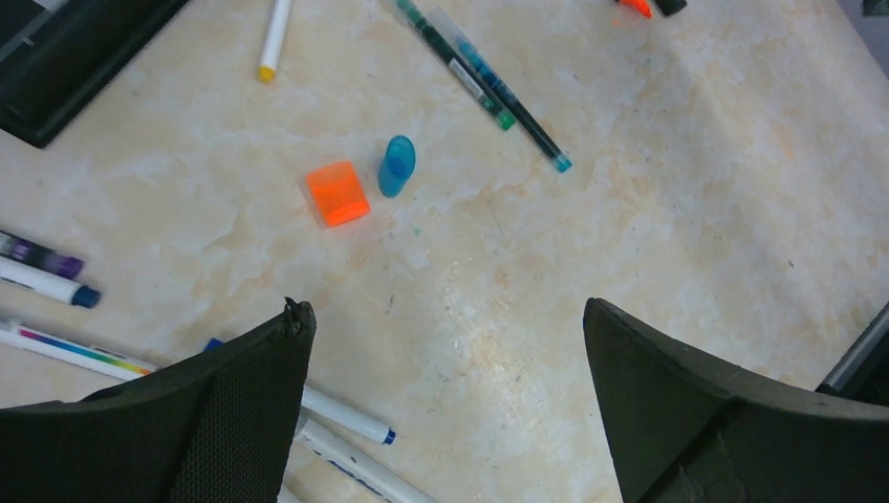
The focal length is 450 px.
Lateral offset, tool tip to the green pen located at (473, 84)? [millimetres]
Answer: 14 millimetres to the right.
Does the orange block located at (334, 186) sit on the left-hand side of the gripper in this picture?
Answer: Yep.
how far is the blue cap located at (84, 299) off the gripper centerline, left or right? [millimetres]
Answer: 169 millimetres to the left.
